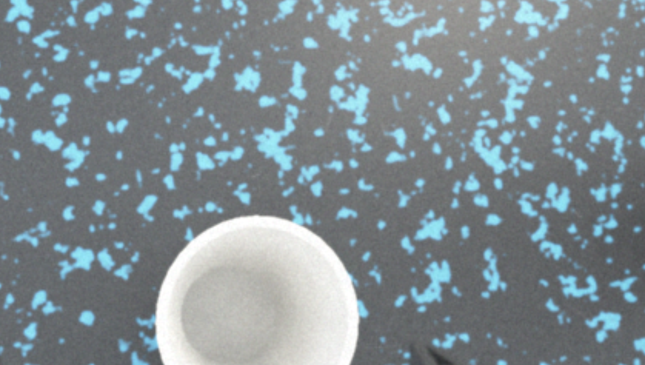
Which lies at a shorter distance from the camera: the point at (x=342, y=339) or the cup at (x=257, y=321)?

point at (x=342, y=339)

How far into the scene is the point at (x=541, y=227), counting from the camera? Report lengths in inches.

14.6

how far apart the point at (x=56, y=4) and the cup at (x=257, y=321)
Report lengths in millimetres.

166

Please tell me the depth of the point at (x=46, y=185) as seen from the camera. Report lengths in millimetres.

317

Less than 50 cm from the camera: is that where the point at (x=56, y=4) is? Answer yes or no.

yes

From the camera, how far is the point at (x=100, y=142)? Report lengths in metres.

0.325

